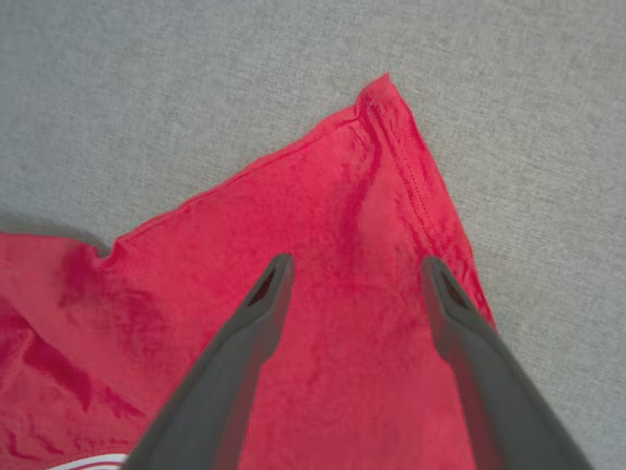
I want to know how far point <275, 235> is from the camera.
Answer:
roughly 18.8 cm
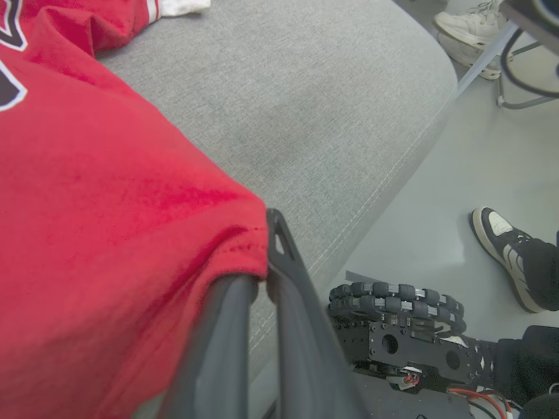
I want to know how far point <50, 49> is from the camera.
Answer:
roughly 15.8 cm
